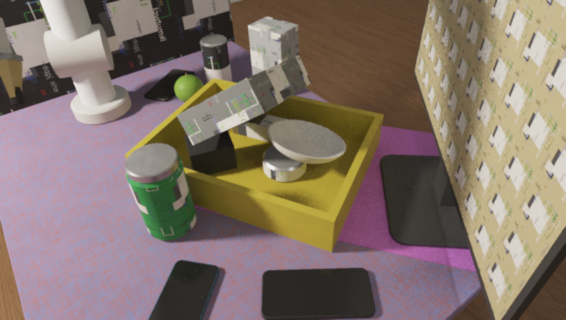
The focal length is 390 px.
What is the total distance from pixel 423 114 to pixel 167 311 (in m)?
1.81

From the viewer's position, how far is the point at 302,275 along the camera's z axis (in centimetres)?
58.9

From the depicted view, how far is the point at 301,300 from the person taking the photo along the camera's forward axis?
22.01 inches

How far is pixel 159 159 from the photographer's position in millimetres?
585

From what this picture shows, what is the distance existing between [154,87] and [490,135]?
827 mm

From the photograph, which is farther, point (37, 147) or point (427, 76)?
point (37, 147)

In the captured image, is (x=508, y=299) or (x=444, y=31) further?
(x=444, y=31)

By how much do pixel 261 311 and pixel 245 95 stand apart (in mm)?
323

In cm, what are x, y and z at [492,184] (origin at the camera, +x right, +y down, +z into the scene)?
(24.2, 2.8, 45.2)

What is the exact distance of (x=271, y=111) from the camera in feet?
2.89

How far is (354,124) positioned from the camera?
0.81 meters

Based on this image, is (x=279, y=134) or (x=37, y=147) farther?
(x=37, y=147)

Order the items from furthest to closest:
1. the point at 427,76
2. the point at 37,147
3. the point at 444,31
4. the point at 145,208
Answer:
the point at 37,147 > the point at 427,76 > the point at 444,31 > the point at 145,208

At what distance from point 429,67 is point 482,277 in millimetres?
416

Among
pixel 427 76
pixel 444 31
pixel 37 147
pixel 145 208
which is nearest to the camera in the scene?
pixel 145 208

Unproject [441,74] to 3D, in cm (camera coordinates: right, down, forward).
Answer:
(26.8, -14.5, 66.2)

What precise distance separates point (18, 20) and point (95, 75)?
217mm

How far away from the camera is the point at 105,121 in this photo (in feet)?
3.00

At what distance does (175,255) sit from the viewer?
0.63m

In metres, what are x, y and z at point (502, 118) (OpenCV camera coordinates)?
(0.243, -0.046, 0.433)

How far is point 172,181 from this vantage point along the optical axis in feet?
1.90

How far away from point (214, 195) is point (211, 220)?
0.164ft

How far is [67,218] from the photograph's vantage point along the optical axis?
70.2 centimetres
